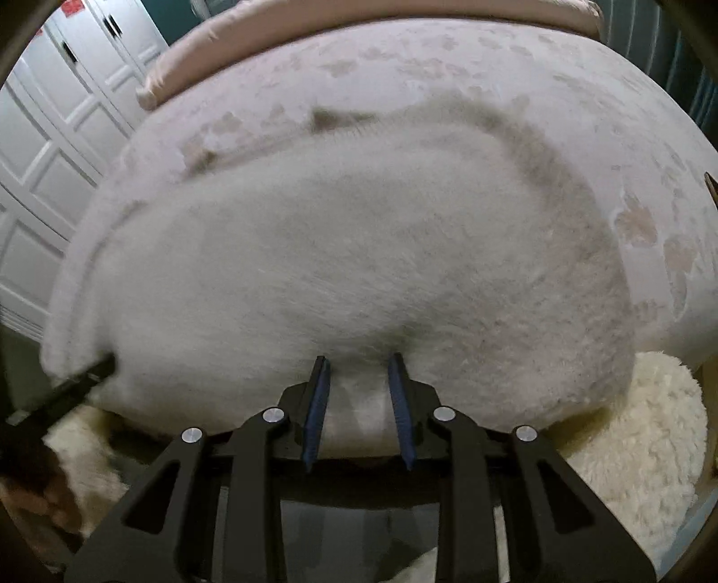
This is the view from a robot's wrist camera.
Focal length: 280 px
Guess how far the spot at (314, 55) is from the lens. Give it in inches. 15.5 in
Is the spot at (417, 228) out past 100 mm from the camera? Yes
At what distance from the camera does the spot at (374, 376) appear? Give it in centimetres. 12.3 cm
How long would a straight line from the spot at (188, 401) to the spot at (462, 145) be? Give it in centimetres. 25.6 cm
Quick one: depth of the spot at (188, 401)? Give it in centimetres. 13.4 cm
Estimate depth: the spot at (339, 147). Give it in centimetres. 20.6 cm
